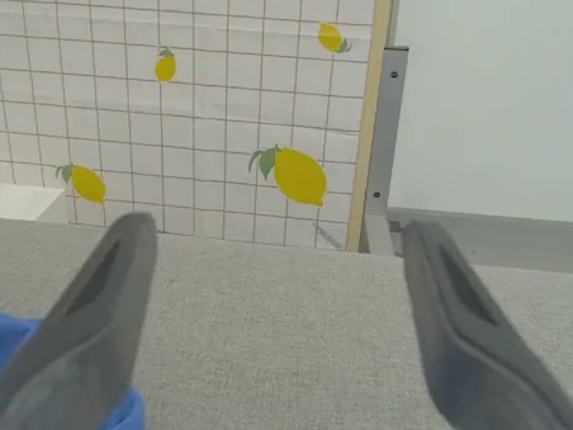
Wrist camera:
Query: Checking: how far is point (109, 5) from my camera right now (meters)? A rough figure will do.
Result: 0.84 meters
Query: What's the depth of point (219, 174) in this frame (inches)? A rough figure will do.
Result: 37 inches
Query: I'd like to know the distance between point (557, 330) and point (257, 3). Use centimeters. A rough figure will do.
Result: 60 centimeters
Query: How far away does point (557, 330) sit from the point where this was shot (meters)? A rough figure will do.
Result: 0.38 meters
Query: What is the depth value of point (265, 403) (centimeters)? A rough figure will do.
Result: 30 centimeters
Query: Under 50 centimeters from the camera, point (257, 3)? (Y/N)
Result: N
